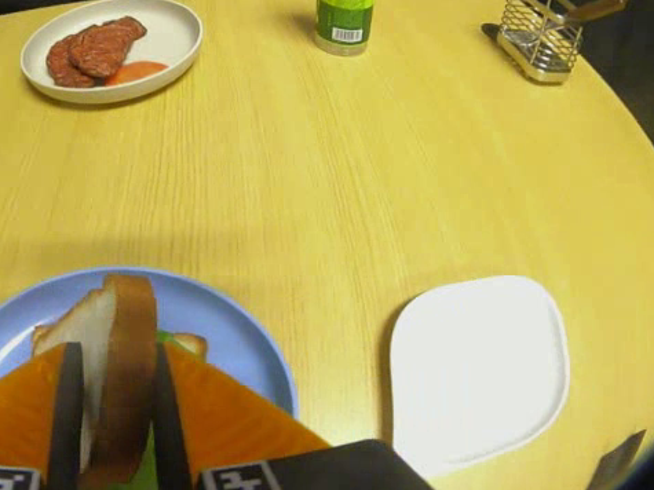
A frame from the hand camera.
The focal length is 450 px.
Would you say the square black-and-white marker at 0,485 or the blue plate at 245,340 is farther from the camera?
The blue plate.

How long would a straight line from the square black-and-white marker at 0,485 to the blue plate at 245,340 be (cm)?
Approx. 20.4 cm.

The spot at 324,180 or the spot at 50,359, farther from camera?
The spot at 324,180.

Estimate the distance from the camera to the spot at 475,189. Measure in cm.
Approx. 37.3 cm.

Depth to the wooden table at 300,182, please. Measure in cm.
Approx. 34.9 cm.

Looking at this photo, is the spot at 456,200 or the spot at 310,339 farther from where the picture was taken?
The spot at 456,200.

Determine whether the spot at 181,88 or the spot at 494,245 is closer to the camera.
The spot at 494,245.

Find the real distance, not the image one, between the wooden table at 300,182 and the spot at 310,339. Measure in cm.
Approx. 14.0 cm.

